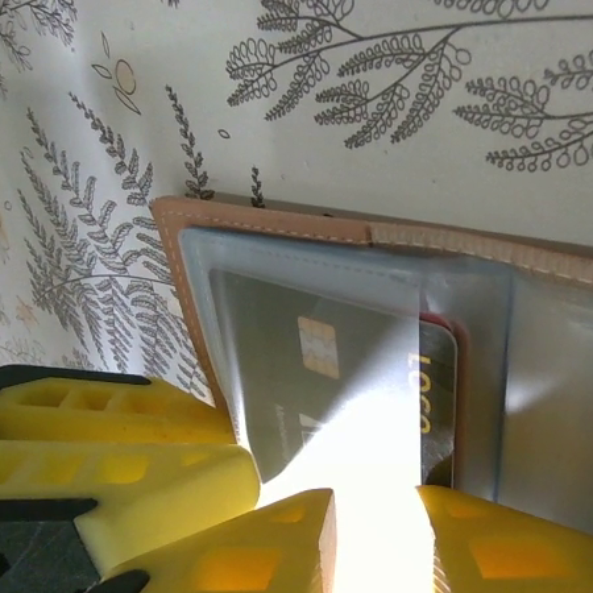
In the camera picture, the vertical way to aim at the dark card near (439, 382) is up.
The vertical component of the red card near (461, 345)'s offset from the gripper axis, in the wrist image, is 31 mm up.
In the left-right direction, the red card near (461, 345) is displaced from the claw by 14 mm to the right.
The sideways correction needed to align the end effector with the dark card near (439, 382) is 11 mm to the right.
Moving straight along its axis, the tool tip reaches the level of the dark card near (439, 382) after 7 mm.
Moving straight along its axis, the tool tip reaches the level of the red card near (461, 345) after 6 mm.
